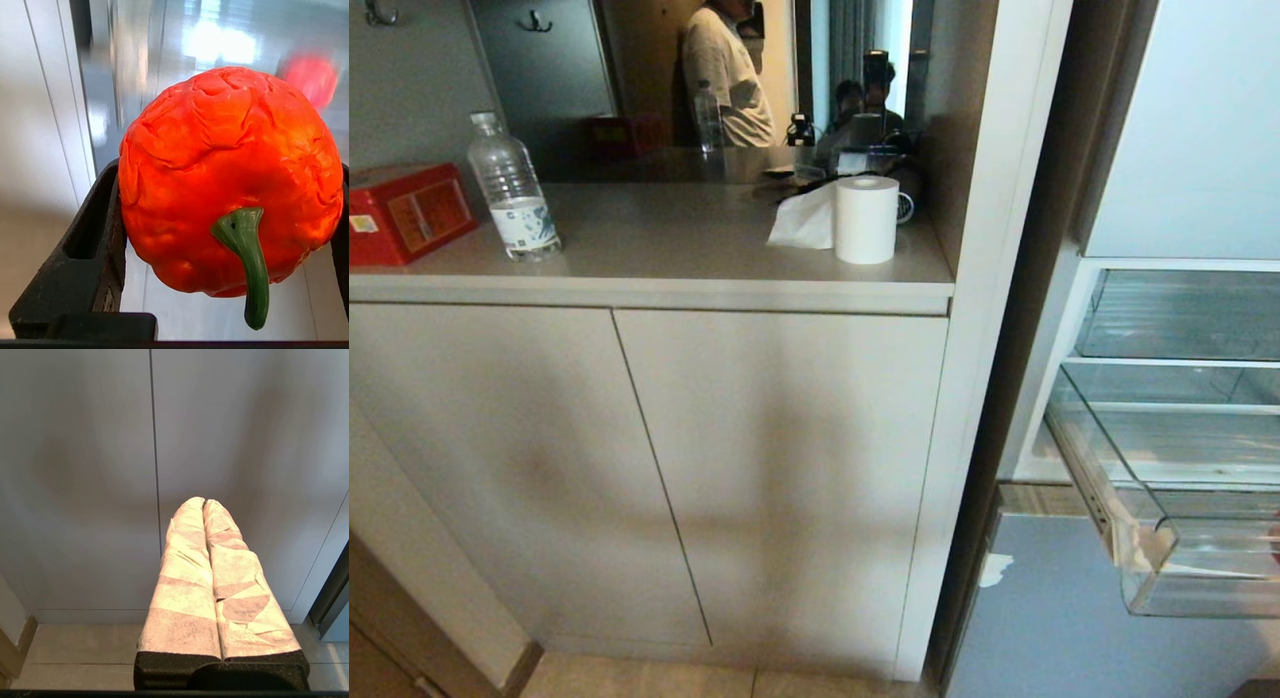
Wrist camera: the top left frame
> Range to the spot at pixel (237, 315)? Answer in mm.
The camera is 1073mm from the spot at pixel (237, 315).
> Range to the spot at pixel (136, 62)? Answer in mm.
The camera is 387mm from the spot at pixel (136, 62).
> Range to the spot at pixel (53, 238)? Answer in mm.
The camera is 1169mm from the spot at pixel (53, 238).
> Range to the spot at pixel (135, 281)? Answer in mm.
The camera is 1111mm from the spot at pixel (135, 281).
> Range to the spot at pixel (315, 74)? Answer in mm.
The camera is 369mm from the spot at pixel (315, 74).
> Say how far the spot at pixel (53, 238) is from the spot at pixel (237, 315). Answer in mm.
I get 708mm.
